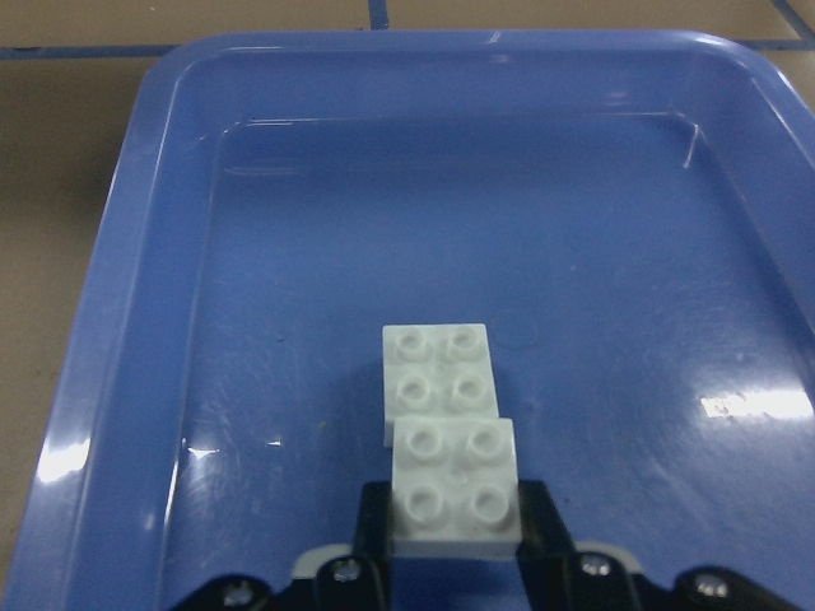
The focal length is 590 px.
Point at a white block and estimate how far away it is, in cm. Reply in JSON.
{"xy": [453, 463], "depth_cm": 15.1}
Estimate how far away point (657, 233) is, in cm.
23.6
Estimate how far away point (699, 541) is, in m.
0.17
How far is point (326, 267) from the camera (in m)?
0.22
